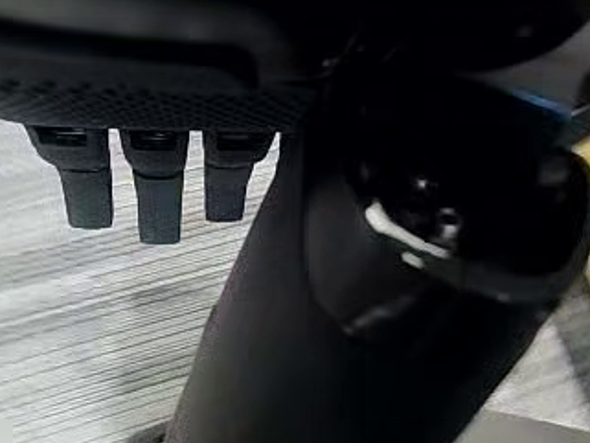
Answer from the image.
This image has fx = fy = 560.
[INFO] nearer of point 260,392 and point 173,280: point 260,392
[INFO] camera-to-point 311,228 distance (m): 0.062
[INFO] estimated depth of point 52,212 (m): 0.515
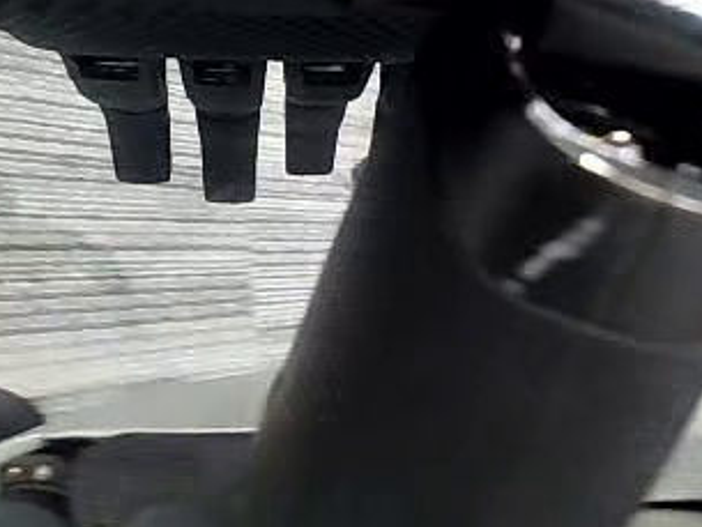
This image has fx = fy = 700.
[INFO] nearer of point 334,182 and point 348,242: point 348,242
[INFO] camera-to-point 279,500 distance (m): 0.085
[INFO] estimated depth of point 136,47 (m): 0.076
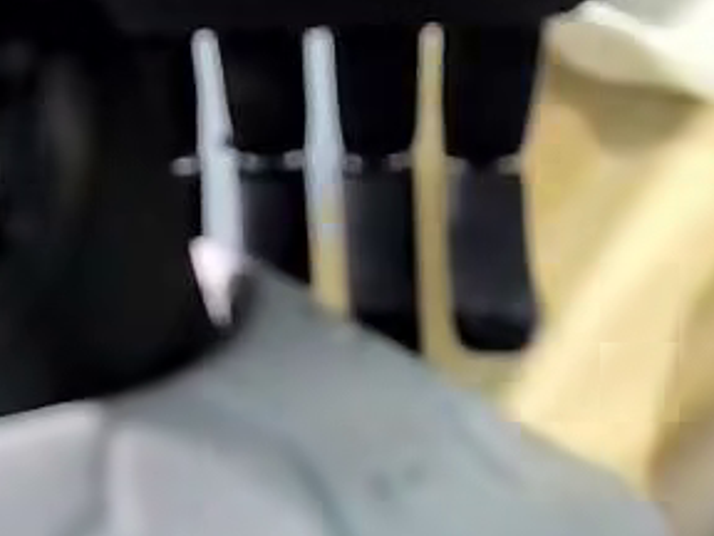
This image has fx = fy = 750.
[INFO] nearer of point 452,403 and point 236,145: point 452,403
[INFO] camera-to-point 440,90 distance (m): 0.126
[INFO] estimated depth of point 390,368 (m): 0.097
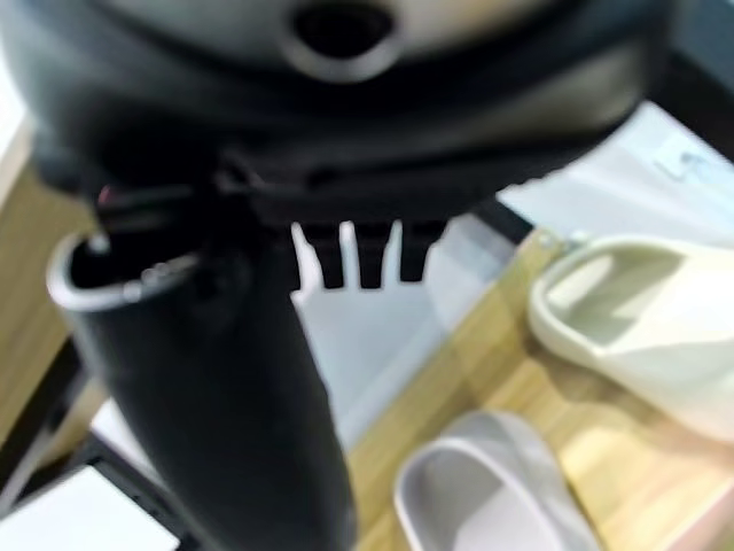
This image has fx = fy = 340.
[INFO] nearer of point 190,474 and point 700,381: point 190,474
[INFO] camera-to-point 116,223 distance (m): 0.061
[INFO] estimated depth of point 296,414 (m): 0.083
